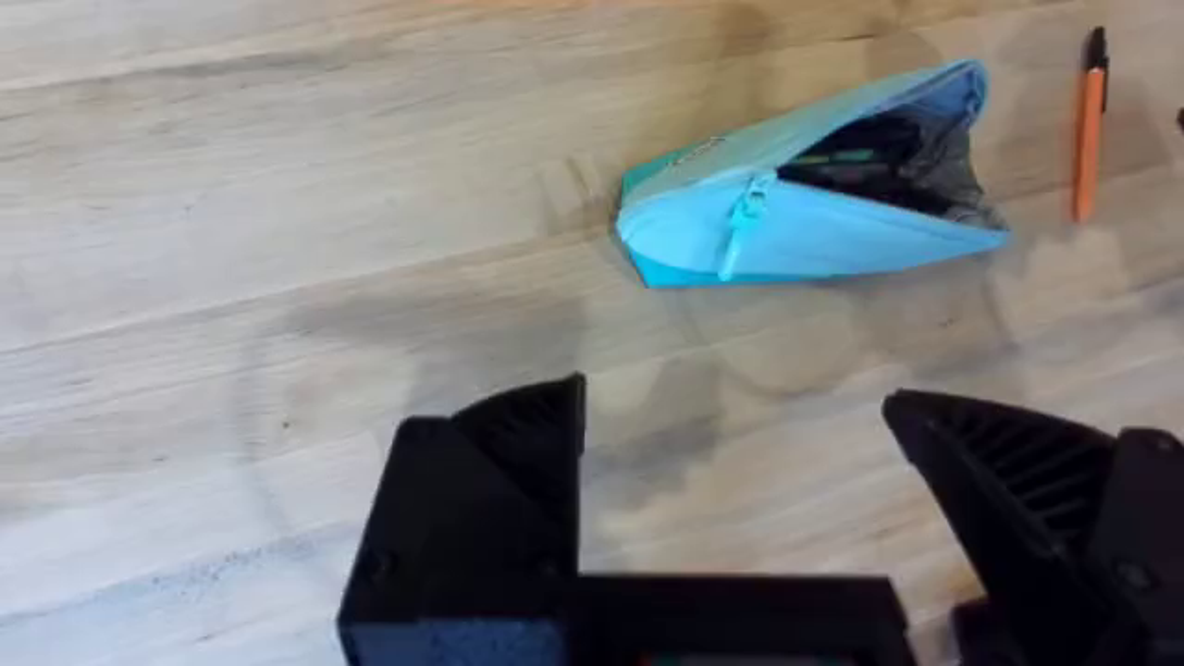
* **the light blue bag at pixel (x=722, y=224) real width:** 102 mm.
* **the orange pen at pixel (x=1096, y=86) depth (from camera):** 502 mm.
